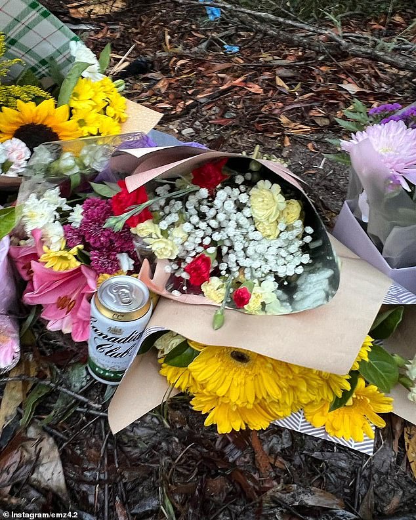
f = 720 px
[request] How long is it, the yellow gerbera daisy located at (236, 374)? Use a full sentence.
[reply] The overall length of the yellow gerbera daisy located at (236, 374) works out to 4.0 inches.
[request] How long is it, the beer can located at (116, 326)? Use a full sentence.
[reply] The overall length of the beer can located at (116, 326) works out to 4.6 inches.
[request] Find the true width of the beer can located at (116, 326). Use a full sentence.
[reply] The real width of the beer can located at (116, 326) is roughly 2.3 inches.
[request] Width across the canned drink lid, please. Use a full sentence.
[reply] In reality, the canned drink lid is 2.2 inches wide.
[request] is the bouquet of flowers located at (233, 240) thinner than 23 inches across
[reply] Yes.
